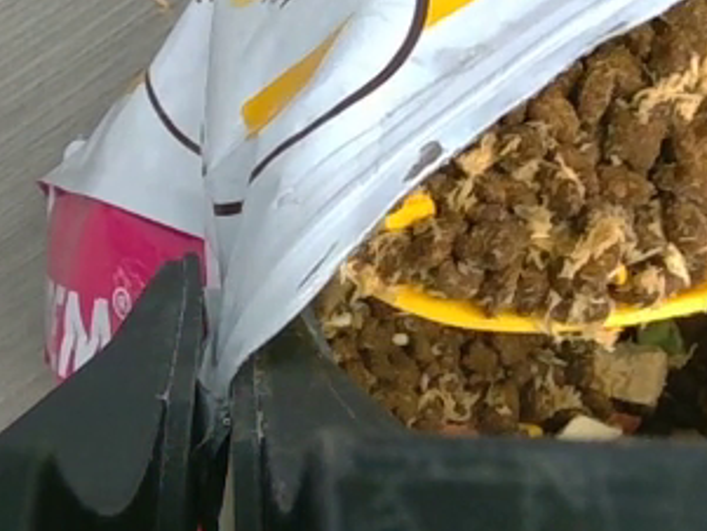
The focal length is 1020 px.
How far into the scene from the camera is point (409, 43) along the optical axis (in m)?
0.115

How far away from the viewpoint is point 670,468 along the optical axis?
0.124ft

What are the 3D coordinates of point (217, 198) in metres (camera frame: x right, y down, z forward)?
(-0.017, -0.008, 0.121)

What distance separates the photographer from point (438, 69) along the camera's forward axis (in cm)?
11.3

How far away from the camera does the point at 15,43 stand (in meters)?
0.376

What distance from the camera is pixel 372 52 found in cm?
11.6

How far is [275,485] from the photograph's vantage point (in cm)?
7.2

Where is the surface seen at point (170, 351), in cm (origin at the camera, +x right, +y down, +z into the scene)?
(-1.9, 0.9, 10.6)

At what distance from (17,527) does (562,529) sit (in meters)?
0.020

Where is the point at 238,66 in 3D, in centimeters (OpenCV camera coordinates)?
(-1.6, -2.7, 13.4)

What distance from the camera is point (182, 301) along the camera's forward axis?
0.122 meters

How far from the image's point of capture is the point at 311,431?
86mm

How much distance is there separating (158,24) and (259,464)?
13.18 inches

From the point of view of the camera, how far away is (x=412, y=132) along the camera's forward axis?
10.8 cm
